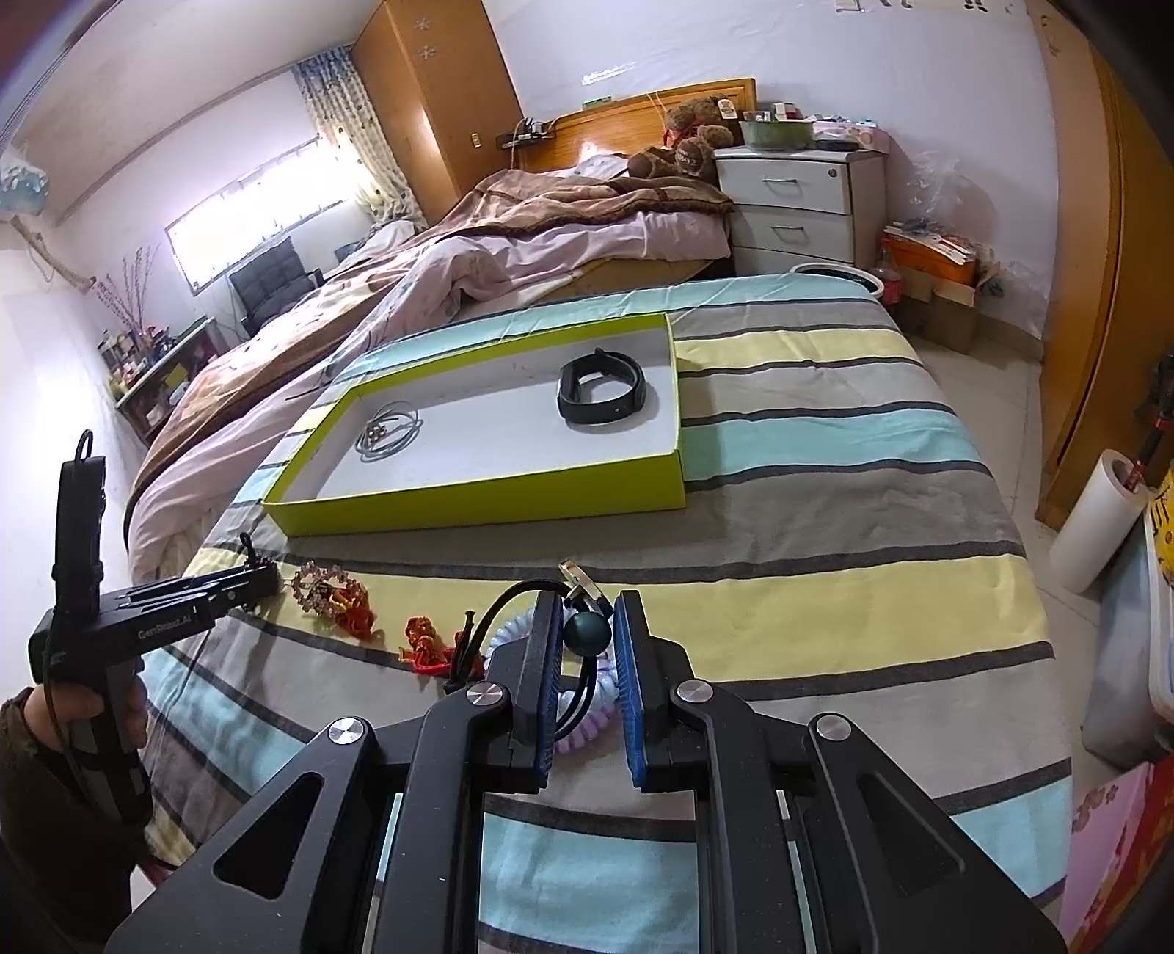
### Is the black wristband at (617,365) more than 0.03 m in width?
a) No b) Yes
b

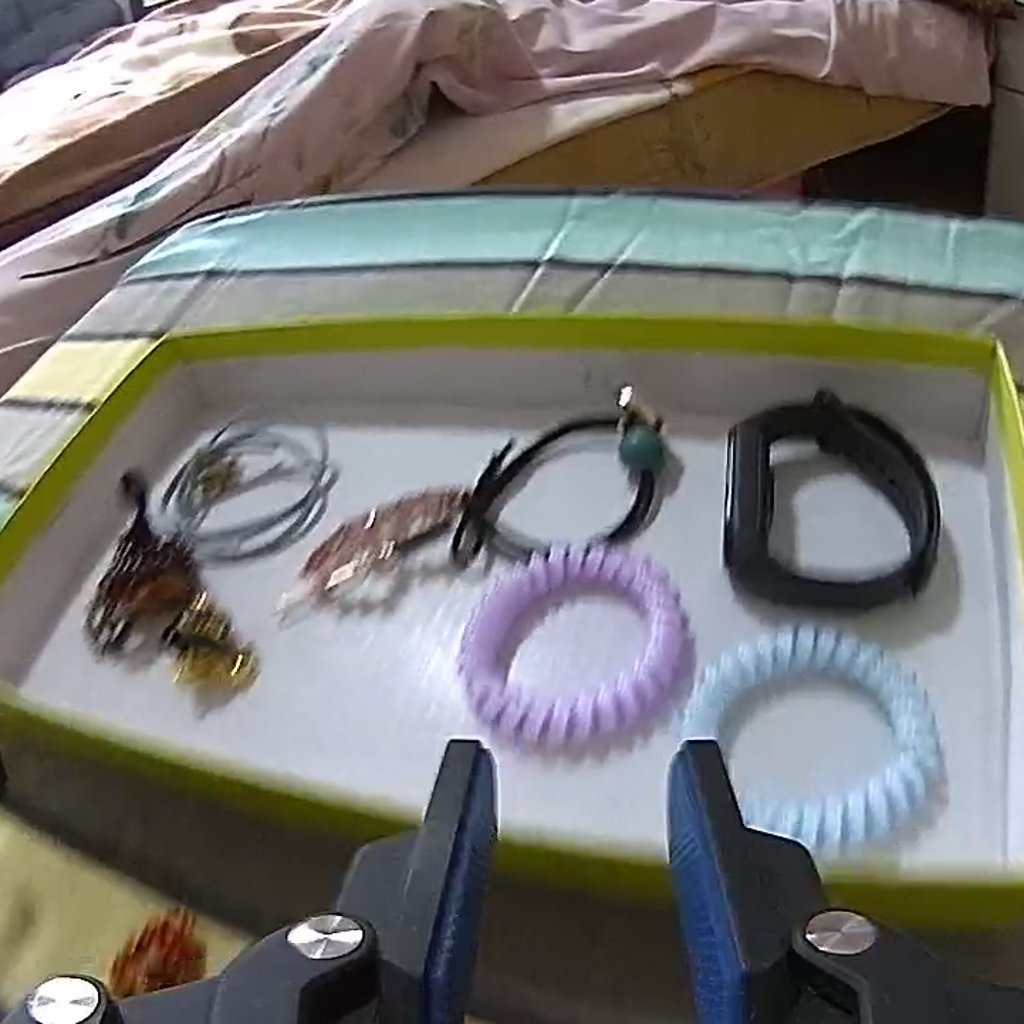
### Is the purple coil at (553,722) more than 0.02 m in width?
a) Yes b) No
a

